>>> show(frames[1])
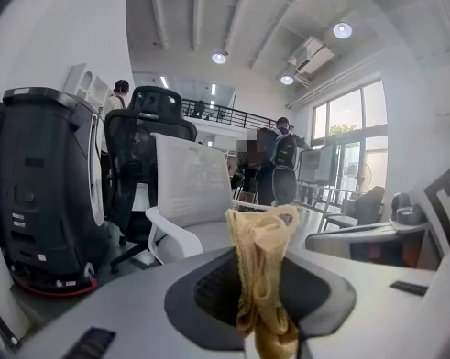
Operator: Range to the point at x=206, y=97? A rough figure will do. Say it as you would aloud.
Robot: five hundred fifty-four centimetres
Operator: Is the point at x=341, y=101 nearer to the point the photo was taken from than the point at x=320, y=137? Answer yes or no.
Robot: yes
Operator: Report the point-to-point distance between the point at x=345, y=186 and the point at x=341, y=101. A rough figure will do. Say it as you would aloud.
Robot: three hundred nineteen centimetres
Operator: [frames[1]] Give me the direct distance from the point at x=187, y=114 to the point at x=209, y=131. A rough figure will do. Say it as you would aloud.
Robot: one hundred twelve centimetres
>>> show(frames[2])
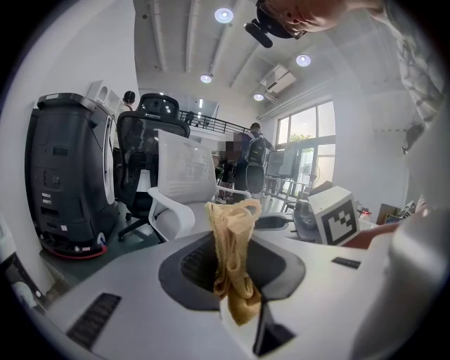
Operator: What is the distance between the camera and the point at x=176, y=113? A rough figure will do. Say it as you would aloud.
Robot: sixty-four centimetres
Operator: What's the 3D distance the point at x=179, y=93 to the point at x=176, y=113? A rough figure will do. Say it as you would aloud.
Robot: five hundred eighty-two centimetres
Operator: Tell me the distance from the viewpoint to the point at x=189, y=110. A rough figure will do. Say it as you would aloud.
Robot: five hundred four centimetres
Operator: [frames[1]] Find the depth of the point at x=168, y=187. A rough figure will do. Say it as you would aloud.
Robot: fifty-eight centimetres
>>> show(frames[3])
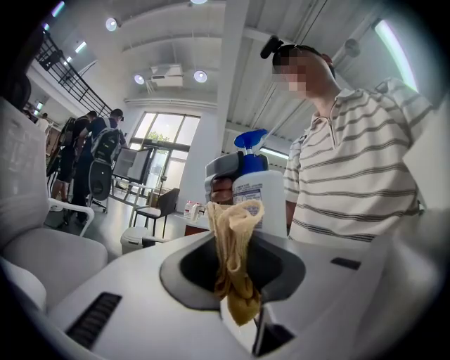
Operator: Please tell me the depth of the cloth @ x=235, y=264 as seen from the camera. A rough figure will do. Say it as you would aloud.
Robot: eight centimetres
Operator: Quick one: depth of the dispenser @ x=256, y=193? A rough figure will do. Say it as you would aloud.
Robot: ten centimetres
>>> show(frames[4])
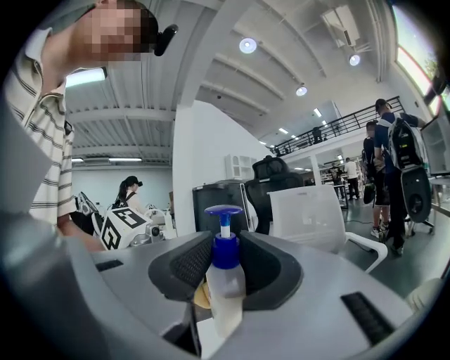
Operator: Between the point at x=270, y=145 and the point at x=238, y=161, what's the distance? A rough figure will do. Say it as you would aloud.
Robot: five hundred two centimetres
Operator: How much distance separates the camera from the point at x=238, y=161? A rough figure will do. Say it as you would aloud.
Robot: two hundred fifty-nine centimetres
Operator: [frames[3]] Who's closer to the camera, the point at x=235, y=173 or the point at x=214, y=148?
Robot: the point at x=235, y=173
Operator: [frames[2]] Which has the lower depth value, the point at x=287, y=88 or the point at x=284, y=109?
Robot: the point at x=287, y=88
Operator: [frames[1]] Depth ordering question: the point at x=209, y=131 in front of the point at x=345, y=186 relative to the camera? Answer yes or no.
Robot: no
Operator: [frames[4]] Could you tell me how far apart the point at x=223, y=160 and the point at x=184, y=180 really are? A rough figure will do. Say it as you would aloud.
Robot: one hundred forty-eight centimetres
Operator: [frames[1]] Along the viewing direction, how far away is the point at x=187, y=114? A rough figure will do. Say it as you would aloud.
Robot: five hundred thirteen centimetres
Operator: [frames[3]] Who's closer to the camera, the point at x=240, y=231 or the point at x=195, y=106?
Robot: the point at x=240, y=231
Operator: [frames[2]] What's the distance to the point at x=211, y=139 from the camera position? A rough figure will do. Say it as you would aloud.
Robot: five hundred nineteen centimetres
